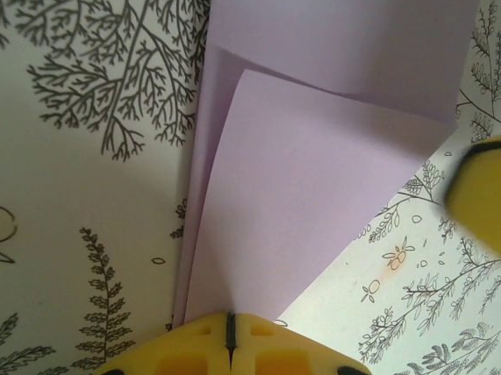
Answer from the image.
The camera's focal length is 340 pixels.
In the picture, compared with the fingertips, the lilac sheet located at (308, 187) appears higher.
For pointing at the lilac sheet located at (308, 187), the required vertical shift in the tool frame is up.
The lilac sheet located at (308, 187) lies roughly 1.8 inches from the fingertips.
